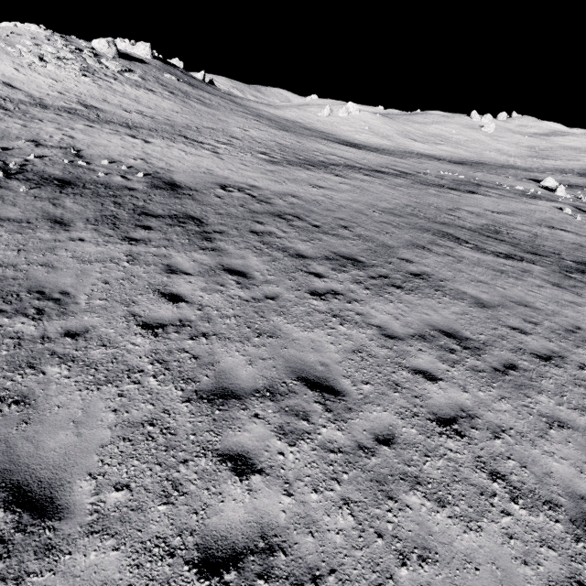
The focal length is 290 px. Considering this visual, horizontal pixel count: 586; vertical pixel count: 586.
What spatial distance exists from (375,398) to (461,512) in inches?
74.9

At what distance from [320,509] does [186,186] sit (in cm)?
1401

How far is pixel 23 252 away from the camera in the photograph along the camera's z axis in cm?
734

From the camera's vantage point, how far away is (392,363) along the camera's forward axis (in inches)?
244

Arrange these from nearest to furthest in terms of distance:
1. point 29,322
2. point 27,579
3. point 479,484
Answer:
point 27,579 → point 479,484 → point 29,322

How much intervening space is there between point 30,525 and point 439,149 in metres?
77.1

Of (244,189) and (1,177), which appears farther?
(244,189)

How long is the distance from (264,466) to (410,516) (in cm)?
203

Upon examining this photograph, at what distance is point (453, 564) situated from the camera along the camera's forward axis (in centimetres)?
351

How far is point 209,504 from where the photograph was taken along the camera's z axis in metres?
3.60

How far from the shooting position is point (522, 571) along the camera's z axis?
11.7 ft

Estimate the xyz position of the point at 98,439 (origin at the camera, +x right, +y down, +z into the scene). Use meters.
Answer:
(-2.66, 2.01, 4.01)

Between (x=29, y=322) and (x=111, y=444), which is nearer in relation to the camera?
(x=111, y=444)

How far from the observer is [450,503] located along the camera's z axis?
4082 mm

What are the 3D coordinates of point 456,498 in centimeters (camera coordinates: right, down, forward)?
(231, 291, 414)

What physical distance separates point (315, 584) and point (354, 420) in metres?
2.18

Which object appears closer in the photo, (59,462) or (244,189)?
(59,462)

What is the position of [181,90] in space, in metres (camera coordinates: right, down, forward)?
(-16.84, -30.69, 44.34)

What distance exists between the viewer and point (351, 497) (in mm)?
3934

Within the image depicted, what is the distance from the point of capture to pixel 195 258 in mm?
8500

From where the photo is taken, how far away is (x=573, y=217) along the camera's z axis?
23.2 m

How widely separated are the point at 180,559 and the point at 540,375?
25.5ft

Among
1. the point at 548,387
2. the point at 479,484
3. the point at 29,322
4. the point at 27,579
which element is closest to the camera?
the point at 27,579
